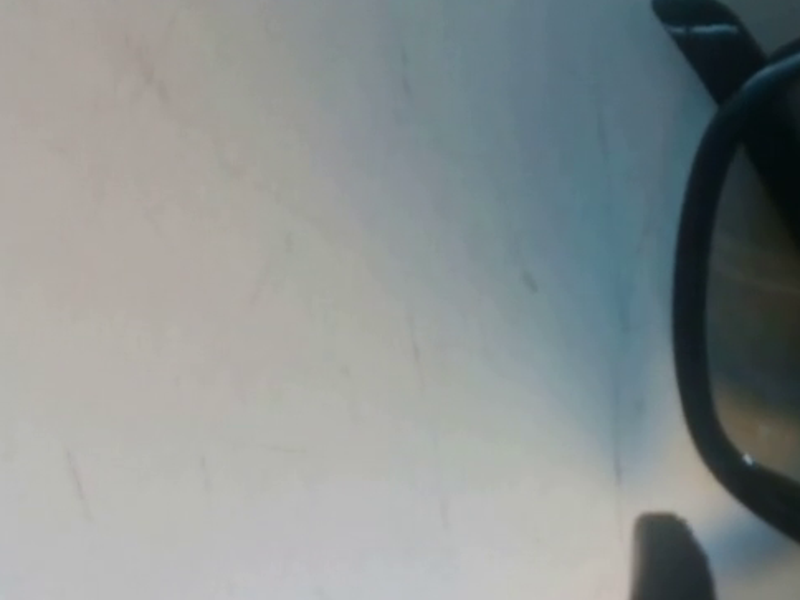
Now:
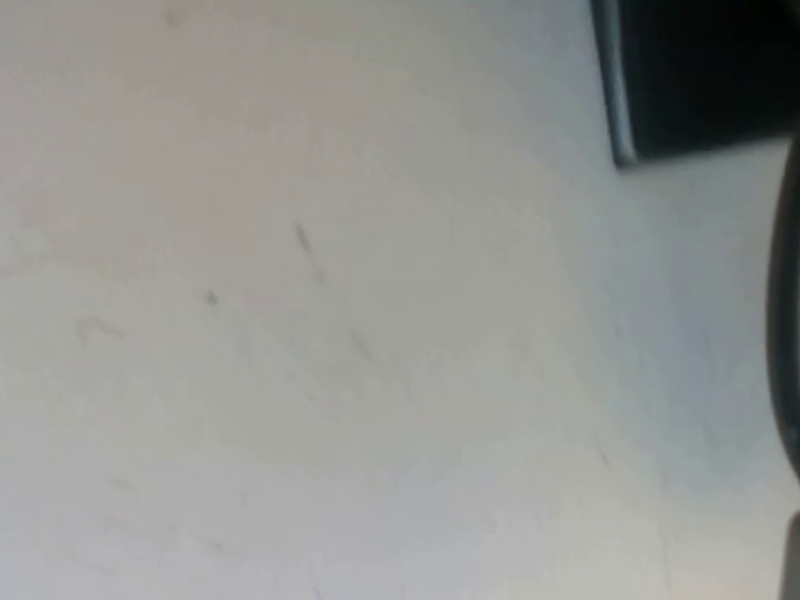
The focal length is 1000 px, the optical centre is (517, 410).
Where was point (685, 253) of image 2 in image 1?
out of view
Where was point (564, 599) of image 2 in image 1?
[458, 511]
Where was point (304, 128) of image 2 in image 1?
out of view
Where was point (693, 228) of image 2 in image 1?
out of view
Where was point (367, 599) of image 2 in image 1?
[152, 485]
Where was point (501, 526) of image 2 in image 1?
[364, 390]
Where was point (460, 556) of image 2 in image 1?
[298, 431]
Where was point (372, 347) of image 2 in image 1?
[162, 75]
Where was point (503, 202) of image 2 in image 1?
out of view
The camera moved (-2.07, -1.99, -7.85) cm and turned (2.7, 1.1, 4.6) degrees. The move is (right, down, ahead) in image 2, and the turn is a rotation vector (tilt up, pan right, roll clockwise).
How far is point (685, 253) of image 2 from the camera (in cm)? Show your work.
Same point in image 1: out of view, so can't triangulate
Depth ~ 20.5 cm
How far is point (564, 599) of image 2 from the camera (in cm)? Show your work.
Same point in image 1: (458, 511)
Lens distortion: small
With the camera's turn undone = (458, 511) rotated by (-2.7, -1.1, -4.6) degrees = (449, 564)
Shift in x = 449 - 564 = -115 px
Pixels from centre = 449 - 517 = -68 px
Depth = (focal length * move right - pixels from centre * move ahead) / shift = (1000 * (-2.07) - (-68) * (-7.85)) / (-115) = (-2070 - 533.8) / (-115) = -2603.8 / (-115) = 22.6 cm
